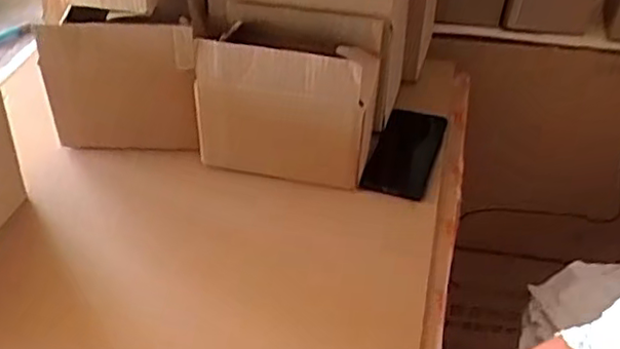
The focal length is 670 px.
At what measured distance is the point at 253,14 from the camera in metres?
0.813

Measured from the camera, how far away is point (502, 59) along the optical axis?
1106 mm

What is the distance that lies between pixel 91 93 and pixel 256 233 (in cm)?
26.4

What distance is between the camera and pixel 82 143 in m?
0.857

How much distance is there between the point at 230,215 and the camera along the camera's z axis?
2.617ft

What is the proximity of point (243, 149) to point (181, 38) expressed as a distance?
15.6 centimetres

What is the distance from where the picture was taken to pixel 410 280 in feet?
2.477

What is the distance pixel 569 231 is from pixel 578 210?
4.6 cm

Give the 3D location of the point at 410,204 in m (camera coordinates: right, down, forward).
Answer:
(0.120, 0.037, 0.823)

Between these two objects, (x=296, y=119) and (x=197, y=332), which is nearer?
(x=197, y=332)

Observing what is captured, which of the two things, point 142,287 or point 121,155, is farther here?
point 121,155

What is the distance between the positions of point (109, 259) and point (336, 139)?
0.294 metres

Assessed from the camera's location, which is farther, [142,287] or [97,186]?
[97,186]

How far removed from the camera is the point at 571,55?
1.131m

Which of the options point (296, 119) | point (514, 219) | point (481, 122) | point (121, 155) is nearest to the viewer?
point (296, 119)

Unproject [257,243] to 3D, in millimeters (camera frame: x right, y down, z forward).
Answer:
(-62, 81, 777)

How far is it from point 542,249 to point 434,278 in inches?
27.89

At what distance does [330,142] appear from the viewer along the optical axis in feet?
2.601

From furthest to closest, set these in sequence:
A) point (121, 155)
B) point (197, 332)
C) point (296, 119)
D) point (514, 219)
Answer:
point (514, 219) → point (121, 155) → point (296, 119) → point (197, 332)

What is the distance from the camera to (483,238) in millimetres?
1342

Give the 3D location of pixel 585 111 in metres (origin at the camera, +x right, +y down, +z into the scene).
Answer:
(0.475, -0.110, 1.204)

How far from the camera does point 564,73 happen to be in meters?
1.143

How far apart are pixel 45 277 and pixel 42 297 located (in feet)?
0.086
